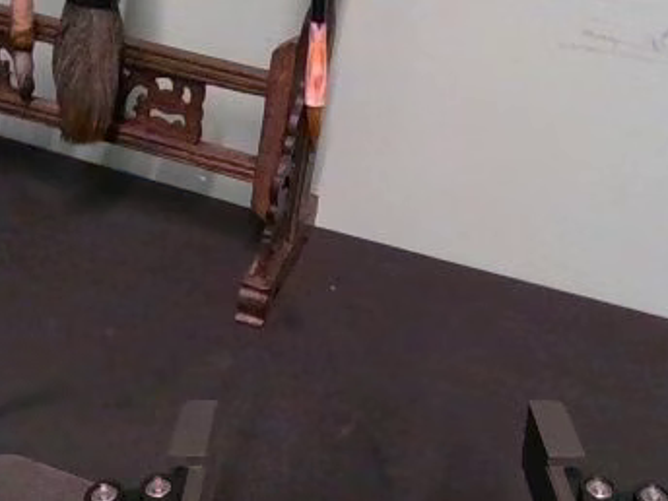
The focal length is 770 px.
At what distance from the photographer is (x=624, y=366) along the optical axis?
0.377m

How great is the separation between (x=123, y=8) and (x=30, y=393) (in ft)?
0.701

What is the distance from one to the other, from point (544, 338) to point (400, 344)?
7.5 centimetres

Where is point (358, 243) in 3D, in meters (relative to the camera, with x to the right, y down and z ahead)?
(0.014, -0.004, 0.434)

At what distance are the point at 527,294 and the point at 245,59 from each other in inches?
7.79

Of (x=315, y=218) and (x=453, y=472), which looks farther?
(x=315, y=218)

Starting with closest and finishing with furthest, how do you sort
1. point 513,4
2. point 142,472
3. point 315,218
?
1. point 142,472
2. point 513,4
3. point 315,218

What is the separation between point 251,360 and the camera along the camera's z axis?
1.127 ft

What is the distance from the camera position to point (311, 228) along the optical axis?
439 millimetres

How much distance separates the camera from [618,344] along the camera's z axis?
15.32 inches

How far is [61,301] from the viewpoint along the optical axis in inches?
13.99

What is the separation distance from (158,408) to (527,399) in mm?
160

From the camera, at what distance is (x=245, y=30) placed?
0.399 m

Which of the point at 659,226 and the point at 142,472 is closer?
the point at 142,472

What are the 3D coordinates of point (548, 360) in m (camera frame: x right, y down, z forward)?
(0.103, 0.052, 0.373)

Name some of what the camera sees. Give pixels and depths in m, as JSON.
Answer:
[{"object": "pale green wall", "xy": [655, 8], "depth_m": 0.340}, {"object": "black tablecloth", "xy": [457, 360], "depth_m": 0.364}, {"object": "dark wooden brush rack", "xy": [292, 134], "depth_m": 0.344}]

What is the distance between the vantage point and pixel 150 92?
1.214 ft

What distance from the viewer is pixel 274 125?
353mm
